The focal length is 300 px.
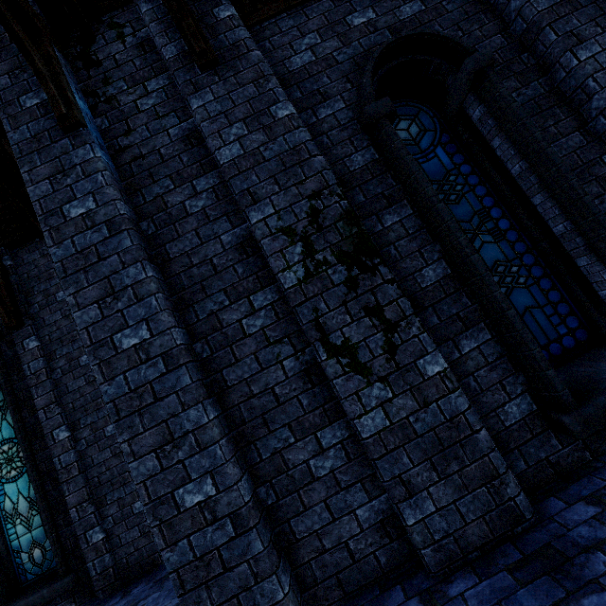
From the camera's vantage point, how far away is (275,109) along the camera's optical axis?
3.22 meters

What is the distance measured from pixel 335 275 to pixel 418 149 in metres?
2.30

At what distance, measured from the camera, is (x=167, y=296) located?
307cm

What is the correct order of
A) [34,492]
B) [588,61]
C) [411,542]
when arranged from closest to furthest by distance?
[411,542] < [588,61] < [34,492]

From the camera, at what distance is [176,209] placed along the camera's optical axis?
337cm

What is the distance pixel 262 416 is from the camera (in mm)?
2939

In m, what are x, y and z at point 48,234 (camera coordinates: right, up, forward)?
(-2.56, 0.69, 3.06)

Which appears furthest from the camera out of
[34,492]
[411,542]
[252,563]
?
[34,492]

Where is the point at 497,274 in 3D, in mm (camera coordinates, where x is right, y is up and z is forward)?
(2279, 338, 3549)

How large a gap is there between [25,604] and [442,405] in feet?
26.7

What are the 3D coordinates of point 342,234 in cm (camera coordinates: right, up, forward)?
(38, 67, 294)

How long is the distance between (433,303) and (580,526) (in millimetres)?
1977

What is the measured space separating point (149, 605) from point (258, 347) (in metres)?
4.35

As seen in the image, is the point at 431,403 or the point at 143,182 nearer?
the point at 431,403

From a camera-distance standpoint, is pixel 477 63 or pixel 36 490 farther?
pixel 36 490

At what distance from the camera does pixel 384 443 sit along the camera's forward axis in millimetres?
2584

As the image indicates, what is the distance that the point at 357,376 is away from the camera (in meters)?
2.69

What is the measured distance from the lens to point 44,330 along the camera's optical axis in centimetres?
628

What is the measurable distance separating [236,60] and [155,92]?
109 centimetres

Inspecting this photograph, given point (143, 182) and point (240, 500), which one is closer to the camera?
point (240, 500)

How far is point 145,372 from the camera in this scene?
2771 mm

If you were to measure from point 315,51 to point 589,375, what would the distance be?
4.63 metres

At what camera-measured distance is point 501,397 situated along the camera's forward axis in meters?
2.88
